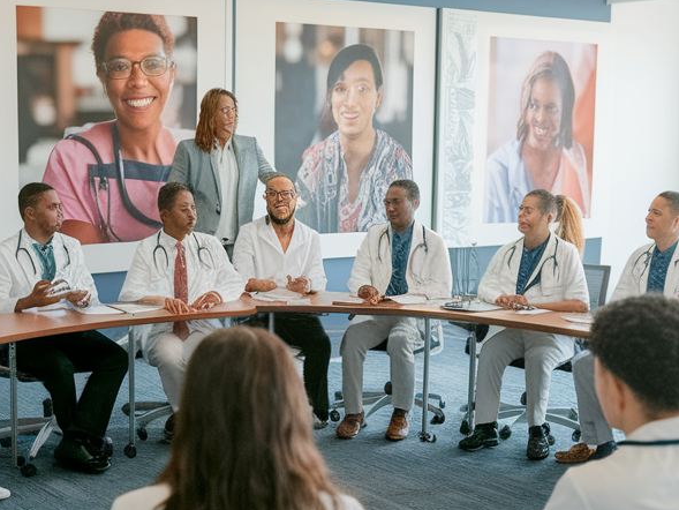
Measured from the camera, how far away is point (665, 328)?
6.00ft

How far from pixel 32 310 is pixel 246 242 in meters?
1.50

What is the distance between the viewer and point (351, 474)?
16.4 ft

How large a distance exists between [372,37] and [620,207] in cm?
333

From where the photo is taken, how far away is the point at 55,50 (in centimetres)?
664

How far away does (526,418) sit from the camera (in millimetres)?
5607

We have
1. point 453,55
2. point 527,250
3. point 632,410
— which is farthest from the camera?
point 453,55

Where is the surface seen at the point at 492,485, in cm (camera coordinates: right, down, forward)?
(74, 112, 494)

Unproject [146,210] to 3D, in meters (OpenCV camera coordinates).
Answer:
(-1.39, -0.32, 7.14)

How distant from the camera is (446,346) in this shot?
819 cm

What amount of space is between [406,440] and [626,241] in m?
5.33

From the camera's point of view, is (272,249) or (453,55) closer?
(272,249)

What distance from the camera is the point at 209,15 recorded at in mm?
7311

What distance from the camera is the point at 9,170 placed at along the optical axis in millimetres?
6550

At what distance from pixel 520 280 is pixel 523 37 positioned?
3.92m

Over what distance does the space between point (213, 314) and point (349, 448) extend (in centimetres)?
107

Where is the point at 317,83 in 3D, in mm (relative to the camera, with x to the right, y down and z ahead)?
(-182, -1343, 7937)

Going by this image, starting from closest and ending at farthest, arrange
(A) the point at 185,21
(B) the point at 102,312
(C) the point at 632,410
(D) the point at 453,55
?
(C) the point at 632,410 < (B) the point at 102,312 < (A) the point at 185,21 < (D) the point at 453,55

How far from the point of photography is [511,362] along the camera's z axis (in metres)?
5.64

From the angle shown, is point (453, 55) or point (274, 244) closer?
point (274, 244)

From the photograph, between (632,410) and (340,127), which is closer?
(632,410)

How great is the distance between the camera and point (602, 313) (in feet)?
6.46

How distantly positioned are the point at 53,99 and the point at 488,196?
407cm
